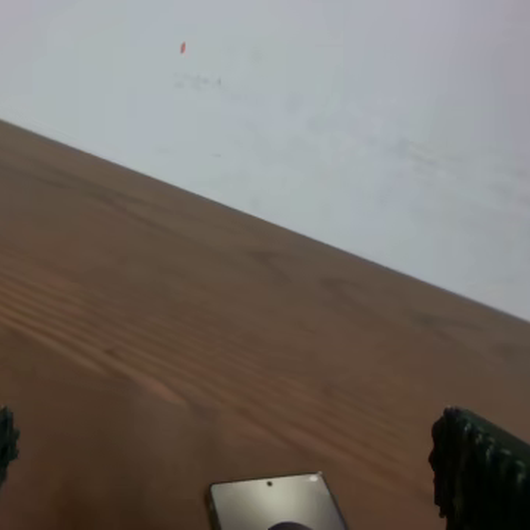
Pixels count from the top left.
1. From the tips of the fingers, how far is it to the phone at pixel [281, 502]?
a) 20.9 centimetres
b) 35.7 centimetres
a
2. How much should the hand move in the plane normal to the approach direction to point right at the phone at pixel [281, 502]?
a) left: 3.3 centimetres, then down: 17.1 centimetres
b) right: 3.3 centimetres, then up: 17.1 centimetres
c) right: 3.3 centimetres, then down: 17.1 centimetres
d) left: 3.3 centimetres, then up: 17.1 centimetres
c
